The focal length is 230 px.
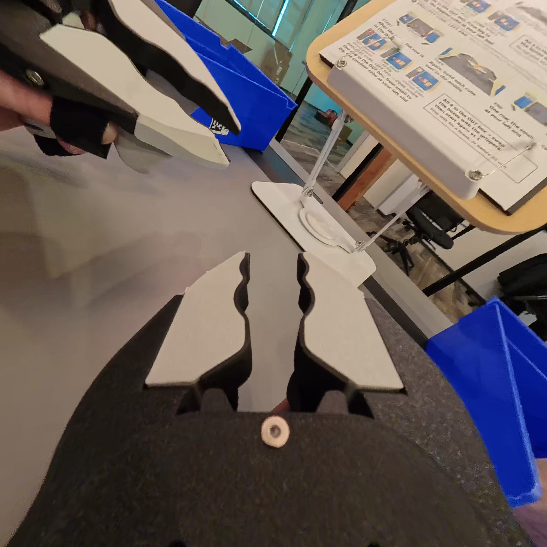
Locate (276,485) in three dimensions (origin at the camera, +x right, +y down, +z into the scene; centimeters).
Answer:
(0.1, 3.9, 4.2)

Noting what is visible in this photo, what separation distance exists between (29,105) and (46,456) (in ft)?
0.540

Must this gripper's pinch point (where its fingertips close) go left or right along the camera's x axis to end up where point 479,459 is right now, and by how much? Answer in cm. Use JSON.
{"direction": "right", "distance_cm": 4.3}

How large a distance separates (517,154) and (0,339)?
0.437 metres

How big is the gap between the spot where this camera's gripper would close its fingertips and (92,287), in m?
0.122

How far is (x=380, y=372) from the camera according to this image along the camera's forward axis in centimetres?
6.5

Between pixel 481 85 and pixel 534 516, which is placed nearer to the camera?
pixel 534 516

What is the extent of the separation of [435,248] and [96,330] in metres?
4.636

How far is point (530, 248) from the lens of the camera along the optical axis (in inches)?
123.66

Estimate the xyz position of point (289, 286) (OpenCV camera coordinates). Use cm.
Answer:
(1.7, 1.5, 25.8)

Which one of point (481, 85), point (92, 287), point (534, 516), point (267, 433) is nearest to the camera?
point (267, 433)

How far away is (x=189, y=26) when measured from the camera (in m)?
0.400

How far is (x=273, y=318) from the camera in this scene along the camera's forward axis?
217mm

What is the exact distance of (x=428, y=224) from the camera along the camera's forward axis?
2.269 m

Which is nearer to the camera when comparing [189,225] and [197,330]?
[197,330]

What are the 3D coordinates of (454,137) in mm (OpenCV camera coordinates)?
(193, -146, 246)

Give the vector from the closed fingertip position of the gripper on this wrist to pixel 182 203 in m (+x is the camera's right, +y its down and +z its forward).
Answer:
(-0.099, -0.065, 0.106)

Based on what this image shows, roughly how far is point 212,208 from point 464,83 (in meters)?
0.324

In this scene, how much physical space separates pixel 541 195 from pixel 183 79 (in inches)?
13.23

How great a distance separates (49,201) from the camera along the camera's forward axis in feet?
0.562

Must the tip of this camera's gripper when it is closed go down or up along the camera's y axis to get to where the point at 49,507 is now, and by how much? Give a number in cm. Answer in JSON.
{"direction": "down", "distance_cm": 5.3}

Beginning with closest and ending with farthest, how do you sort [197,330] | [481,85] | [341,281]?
1. [197,330]
2. [341,281]
3. [481,85]

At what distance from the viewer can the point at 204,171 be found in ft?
1.028

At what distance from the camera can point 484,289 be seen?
3.572m

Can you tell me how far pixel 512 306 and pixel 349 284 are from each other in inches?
176.06

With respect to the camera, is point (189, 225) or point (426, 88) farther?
point (426, 88)

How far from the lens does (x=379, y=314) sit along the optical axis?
8.5cm
